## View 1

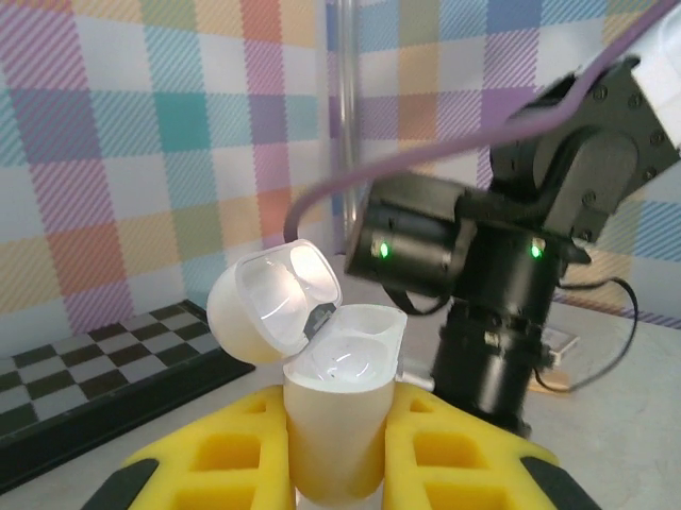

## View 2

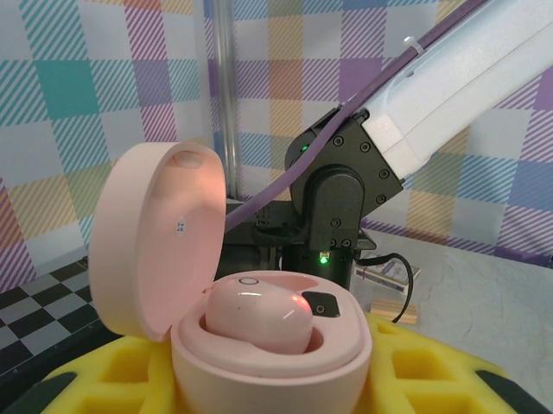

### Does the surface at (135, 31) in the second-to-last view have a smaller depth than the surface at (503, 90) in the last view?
Nope.

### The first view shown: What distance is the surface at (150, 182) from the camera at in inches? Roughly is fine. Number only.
25

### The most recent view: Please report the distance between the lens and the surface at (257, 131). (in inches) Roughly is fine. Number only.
35

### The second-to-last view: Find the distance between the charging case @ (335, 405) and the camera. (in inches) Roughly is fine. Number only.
3

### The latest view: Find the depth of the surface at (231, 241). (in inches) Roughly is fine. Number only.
10

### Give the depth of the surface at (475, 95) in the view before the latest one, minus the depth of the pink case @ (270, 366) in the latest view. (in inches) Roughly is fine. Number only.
28

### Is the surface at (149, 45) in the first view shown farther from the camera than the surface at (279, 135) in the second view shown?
Nope.

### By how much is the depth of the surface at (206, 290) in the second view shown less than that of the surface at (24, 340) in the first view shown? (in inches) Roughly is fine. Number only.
18

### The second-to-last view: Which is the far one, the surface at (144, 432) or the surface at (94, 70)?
surface at (94, 70)

